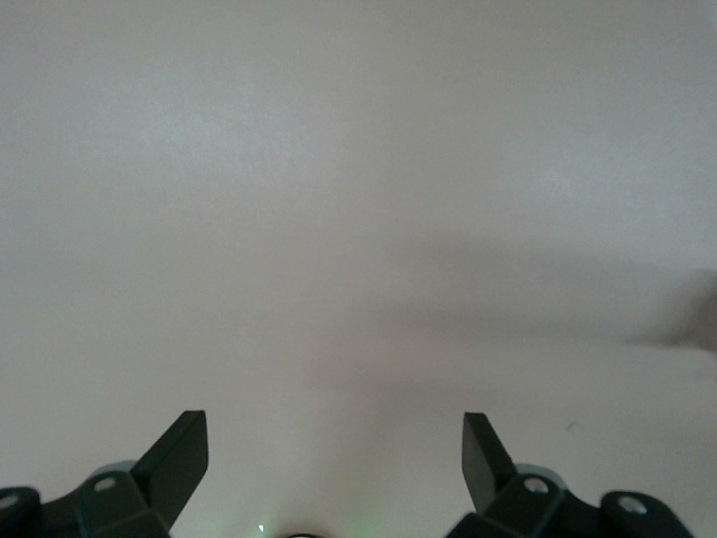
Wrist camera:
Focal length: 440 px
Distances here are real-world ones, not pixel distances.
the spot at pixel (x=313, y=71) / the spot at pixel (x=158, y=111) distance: 21.3 cm.
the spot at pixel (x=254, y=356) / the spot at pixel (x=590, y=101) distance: 58.9 cm.
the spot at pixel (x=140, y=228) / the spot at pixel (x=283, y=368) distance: 28.5 cm.
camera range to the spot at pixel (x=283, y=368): 65.0 cm.
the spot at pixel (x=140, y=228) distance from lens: 60.5 cm.
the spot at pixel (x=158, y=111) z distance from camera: 57.3 cm.
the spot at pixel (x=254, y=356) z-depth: 64.6 cm.
